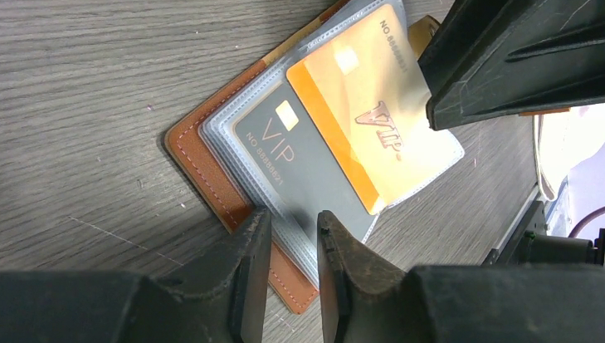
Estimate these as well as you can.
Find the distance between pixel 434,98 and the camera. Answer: 14.5 centimeters
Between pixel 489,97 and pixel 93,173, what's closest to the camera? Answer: Pixel 93,173
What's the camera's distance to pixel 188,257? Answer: 13.1 centimeters
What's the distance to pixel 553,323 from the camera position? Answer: 3.1 centimeters
